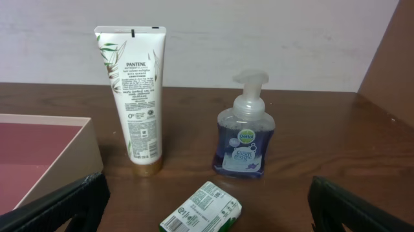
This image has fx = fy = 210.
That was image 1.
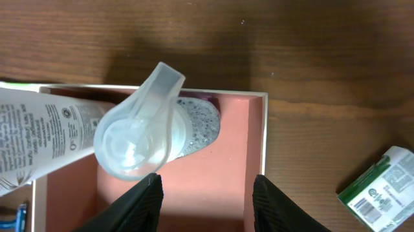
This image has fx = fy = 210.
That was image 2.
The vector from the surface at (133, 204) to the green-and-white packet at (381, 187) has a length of 26 centimeters.
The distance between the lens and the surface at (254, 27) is 25 centimeters.
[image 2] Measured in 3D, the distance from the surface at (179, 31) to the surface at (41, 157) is 19 centimeters.
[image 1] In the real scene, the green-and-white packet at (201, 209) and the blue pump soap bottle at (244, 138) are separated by 10 centimeters, point to point.
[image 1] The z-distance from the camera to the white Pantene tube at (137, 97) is 26 centimeters.
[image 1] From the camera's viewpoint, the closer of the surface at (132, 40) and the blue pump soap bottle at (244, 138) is the surface at (132, 40).
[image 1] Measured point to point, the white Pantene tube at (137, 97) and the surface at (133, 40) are 7 centimeters apart.
